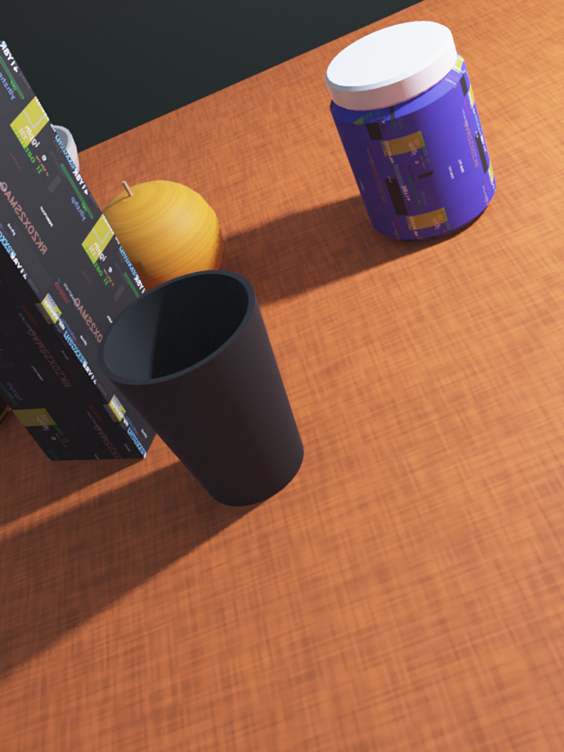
From the camera's point of view, is the cup @ (x=211, y=397) or the jar @ (x=411, y=131) farther away?

The jar.

Tell me if the point at (x=468, y=174) is nearer to the camera than 40 centimetres. Yes or no?

No.

Give the 3D distance separating the jar @ (x=411, y=131) and the cup @ (x=211, y=397). Give it in cm.

20.7 centimetres.

I want the depth gap: how far behind the point at (x=423, y=33) is the point at (x=231, y=129), in cm?

26.0 centimetres.

